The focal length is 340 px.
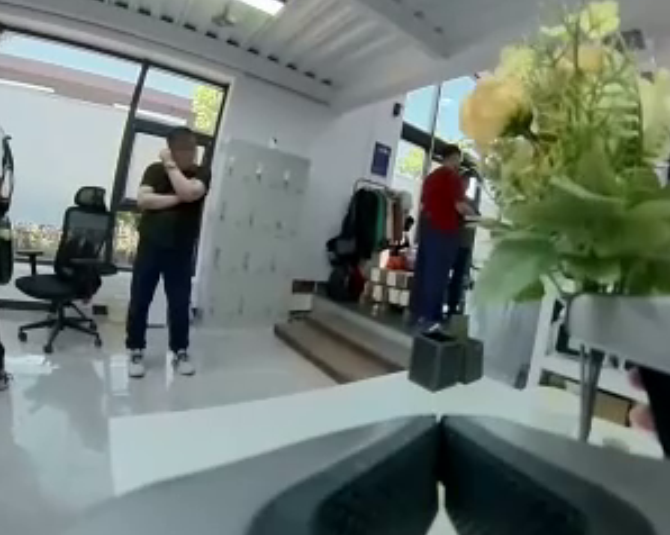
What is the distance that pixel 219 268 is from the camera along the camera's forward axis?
3.328 metres

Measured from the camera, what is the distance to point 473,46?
221.5cm

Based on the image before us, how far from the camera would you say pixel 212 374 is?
7.948ft

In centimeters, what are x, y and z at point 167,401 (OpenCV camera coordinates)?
(-103.2, 79.6, 200.2)

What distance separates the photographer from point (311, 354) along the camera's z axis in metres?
2.715

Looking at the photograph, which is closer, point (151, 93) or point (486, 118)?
point (486, 118)

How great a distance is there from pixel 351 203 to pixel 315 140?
880 millimetres

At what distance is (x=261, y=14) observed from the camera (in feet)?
8.629

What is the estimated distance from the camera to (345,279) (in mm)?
3943

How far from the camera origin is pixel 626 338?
0.100m

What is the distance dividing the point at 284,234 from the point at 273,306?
0.756 m

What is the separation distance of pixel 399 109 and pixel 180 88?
2.827 metres

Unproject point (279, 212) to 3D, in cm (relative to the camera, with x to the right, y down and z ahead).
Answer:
(-56.6, -55.2, 349.3)

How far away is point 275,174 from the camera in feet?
11.127

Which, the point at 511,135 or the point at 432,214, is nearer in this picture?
the point at 511,135

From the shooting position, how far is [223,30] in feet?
9.827

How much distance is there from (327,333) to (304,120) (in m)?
2.470

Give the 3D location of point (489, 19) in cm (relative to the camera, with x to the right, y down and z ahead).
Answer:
(106.3, -190.8, 199.9)

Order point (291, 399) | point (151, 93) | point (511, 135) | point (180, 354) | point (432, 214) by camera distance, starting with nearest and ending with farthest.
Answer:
1. point (511, 135)
2. point (291, 399)
3. point (180, 354)
4. point (432, 214)
5. point (151, 93)

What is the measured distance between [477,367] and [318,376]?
1926 mm

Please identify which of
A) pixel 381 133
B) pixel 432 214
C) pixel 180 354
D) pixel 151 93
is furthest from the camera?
pixel 381 133

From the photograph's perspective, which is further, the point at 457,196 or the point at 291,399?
the point at 457,196

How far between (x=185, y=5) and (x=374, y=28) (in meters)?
1.737
